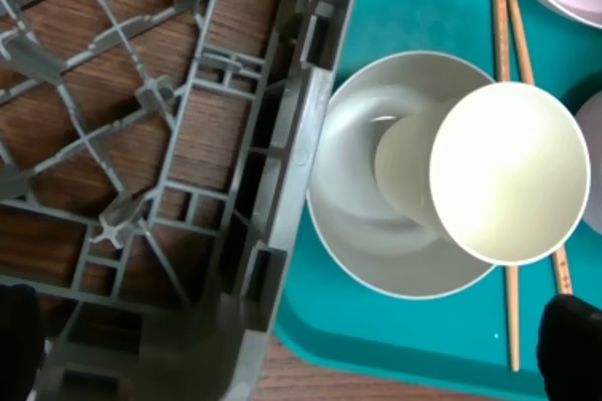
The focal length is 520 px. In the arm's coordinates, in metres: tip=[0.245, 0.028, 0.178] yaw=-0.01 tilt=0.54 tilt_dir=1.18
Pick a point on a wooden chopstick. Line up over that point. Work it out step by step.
Wooden chopstick: at (564, 280)
Spot straight below the gripper: (216, 208)
Offset right in the picture ≈ 0.212 m
Offset up in the picture ≈ -0.047 m
Picture right, in the arm's axes = (cos(yaw), sin(yaw)) = (cos(-0.01), sin(-0.01)) = (1.000, -0.010)
Picture up, in the arm's axes = (-sin(yaw), cos(yaw)) = (0.010, 1.000)
Move = offset right × picture right + offset up × picture up = 0.212 × (1.000, -0.010) + (-0.047) × (0.010, 1.000) = (0.212, -0.049) m
Goal = tip + move = (0.245, 0.028) + (0.212, -0.049) = (0.457, -0.021) m
Length of the move = √(0.212² + (-0.049)²) = 0.218 m
Already lined up (within 0.02 m)? 0.218 ≥ 0.02, so no
